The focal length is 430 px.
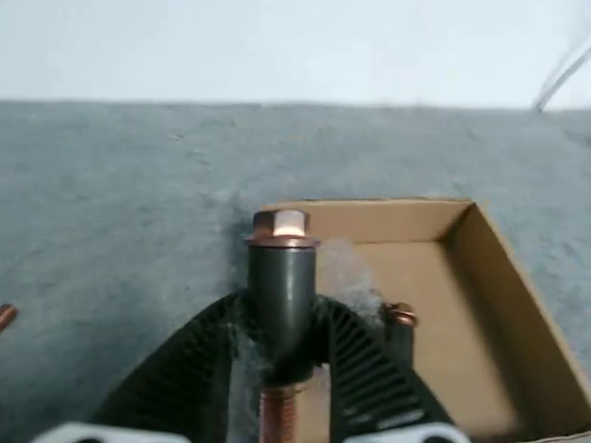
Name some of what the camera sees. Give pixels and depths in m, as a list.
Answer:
- cardboard box (483,269): 0.300 m

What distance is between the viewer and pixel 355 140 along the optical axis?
444 mm

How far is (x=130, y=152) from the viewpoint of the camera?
378mm

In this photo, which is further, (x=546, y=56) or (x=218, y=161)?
(x=546, y=56)

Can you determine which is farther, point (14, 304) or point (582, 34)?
point (582, 34)

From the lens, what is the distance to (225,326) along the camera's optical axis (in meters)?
0.108

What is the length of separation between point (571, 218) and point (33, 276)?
43.6 centimetres

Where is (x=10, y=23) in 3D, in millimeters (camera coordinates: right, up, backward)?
(-243, 169, -372)

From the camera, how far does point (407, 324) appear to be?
265 millimetres

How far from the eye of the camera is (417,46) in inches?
18.37

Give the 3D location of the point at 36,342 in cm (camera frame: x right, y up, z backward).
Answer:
(-14.4, -6.7, -24.5)

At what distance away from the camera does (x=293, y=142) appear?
1.394ft

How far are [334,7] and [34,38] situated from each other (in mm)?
273

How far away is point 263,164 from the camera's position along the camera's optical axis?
391mm

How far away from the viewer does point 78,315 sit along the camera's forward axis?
0.260 m

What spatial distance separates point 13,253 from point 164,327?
0.116 meters

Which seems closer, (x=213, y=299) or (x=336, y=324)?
(x=336, y=324)

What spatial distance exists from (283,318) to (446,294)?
22.3 cm
